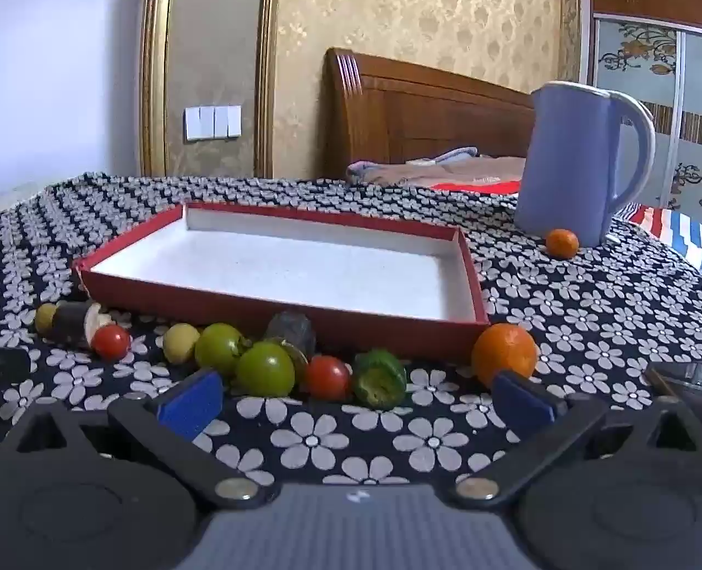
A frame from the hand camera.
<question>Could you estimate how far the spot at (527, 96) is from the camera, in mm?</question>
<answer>2070 mm or so.</answer>
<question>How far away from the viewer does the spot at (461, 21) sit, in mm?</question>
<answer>Roughly 1615 mm from the viewpoint.</answer>
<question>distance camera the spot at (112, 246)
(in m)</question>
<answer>0.337 m, roughly.</answer>
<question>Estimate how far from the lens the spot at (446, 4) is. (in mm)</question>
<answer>Close to 1522 mm.</answer>
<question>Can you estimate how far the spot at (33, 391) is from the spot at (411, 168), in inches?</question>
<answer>Around 51.8 in.</answer>
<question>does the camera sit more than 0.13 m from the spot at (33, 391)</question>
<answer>yes</answer>
